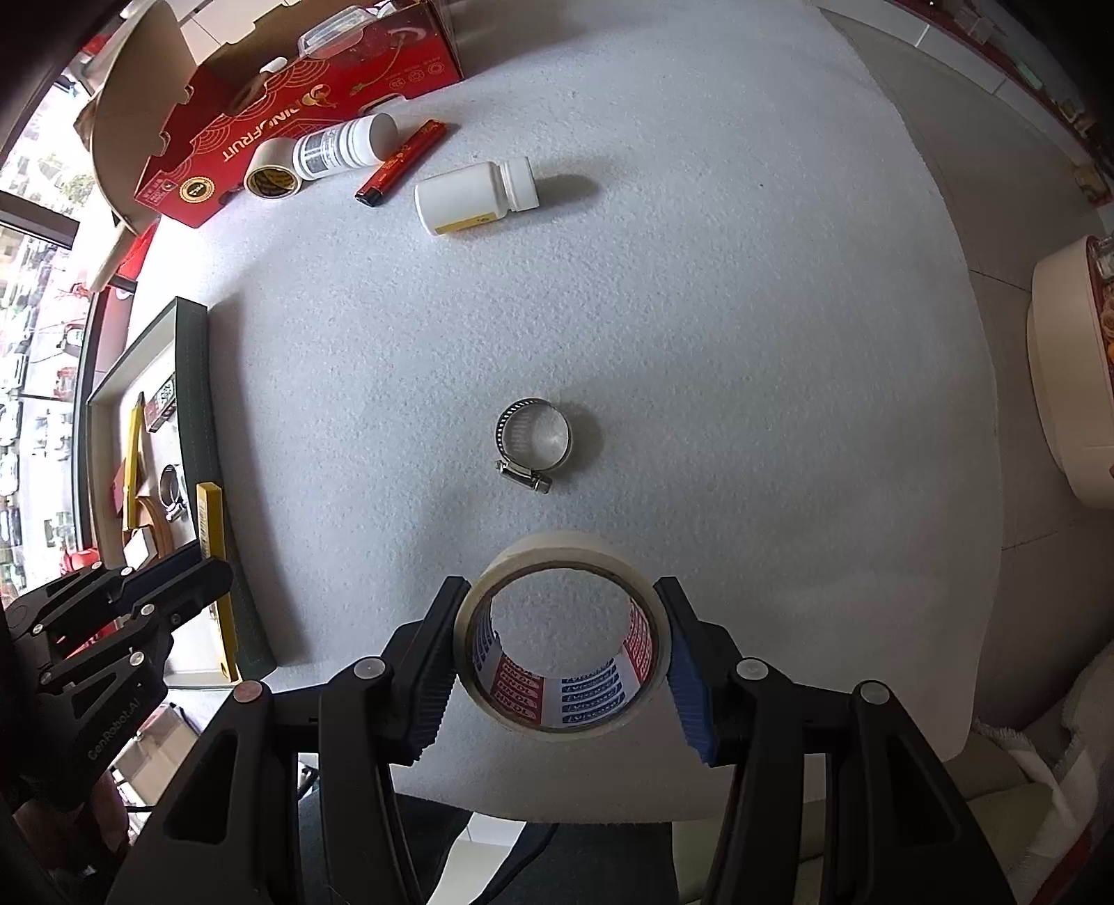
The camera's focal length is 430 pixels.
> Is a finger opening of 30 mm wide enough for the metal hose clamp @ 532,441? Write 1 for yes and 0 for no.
0
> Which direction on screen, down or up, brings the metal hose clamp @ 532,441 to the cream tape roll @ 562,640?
down
